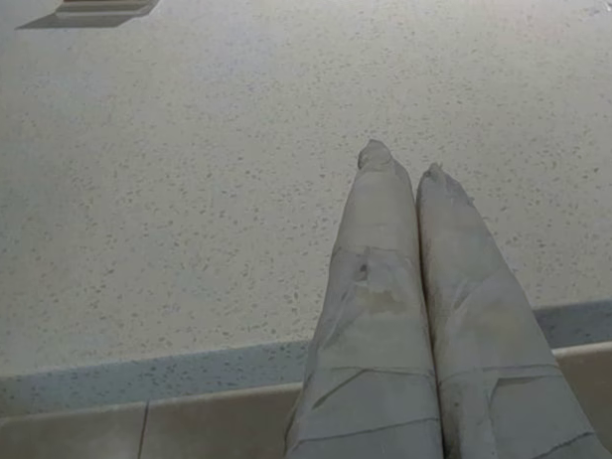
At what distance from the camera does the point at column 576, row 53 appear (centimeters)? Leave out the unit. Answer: 47.0
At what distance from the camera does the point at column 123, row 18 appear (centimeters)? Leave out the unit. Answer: 63.1
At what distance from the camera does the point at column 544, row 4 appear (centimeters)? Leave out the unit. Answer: 53.0
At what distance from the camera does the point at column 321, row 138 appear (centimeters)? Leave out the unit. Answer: 44.3
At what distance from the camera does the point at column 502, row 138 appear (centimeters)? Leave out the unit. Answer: 41.1
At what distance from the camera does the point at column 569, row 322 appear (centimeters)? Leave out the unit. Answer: 31.9
